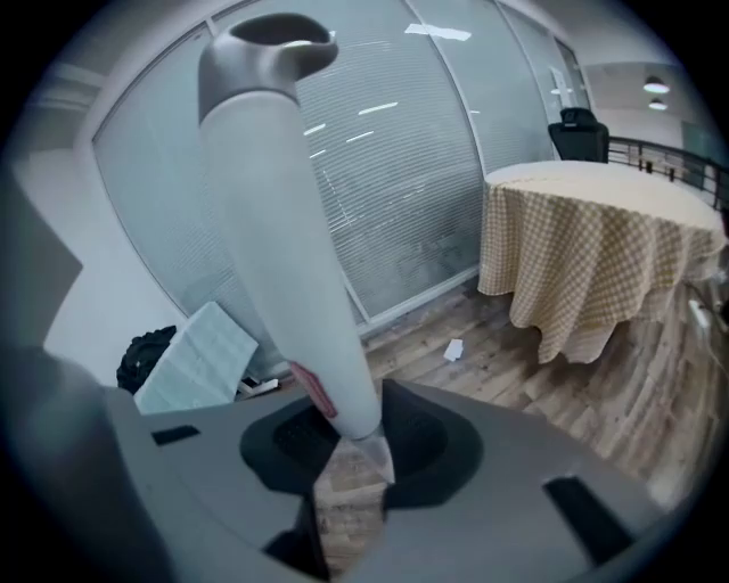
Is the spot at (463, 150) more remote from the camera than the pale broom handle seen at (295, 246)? yes
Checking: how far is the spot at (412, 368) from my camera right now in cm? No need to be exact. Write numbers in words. eighty-seven centimetres
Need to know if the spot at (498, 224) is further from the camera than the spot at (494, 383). no
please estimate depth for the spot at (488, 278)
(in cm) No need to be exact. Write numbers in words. sixty-two centimetres
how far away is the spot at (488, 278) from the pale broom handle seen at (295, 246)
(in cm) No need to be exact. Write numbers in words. seventy-eight centimetres
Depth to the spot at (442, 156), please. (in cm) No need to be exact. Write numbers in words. seventy-five centimetres
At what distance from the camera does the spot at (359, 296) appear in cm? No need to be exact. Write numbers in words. one hundred eight centimetres
